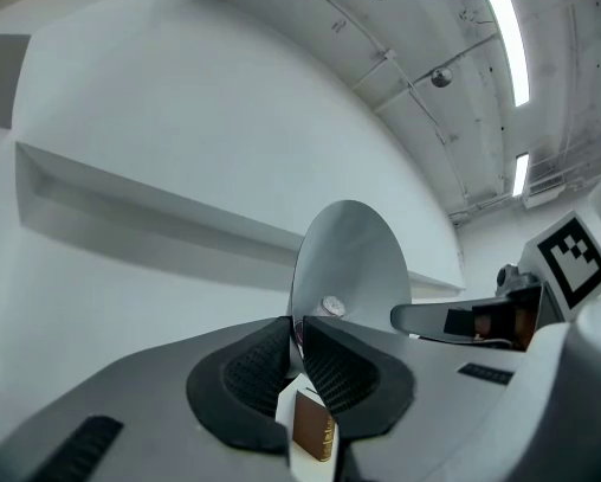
camera range to pixel 225,148: 41.6 cm
depth at pixel 290,241: 56.4 cm
pixel 398,220 z distance from camera: 104.3 cm
true distance pixel 290,241 to pixel 225,148: 33.2 cm
camera range to pixel 143,342: 32.3 cm
pixel 186,209 z-depth: 38.6 cm
pixel 422,212 camera depth: 159.7 cm
direct distance pixel 398,220–pixel 143,342: 129.1 cm
